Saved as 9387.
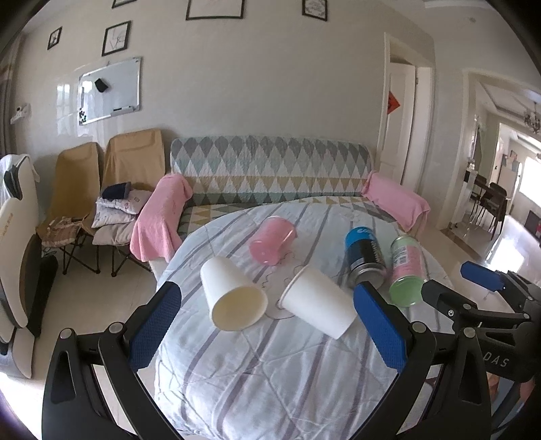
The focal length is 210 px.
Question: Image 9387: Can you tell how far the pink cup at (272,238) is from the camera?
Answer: 0.335 m.

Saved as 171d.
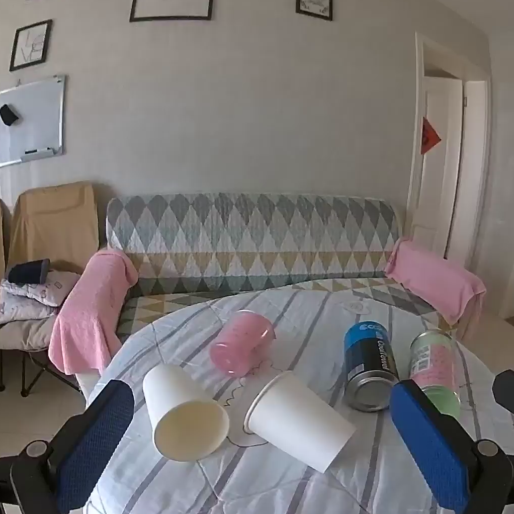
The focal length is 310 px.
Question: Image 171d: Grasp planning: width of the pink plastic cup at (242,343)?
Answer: I'd say 0.067 m.

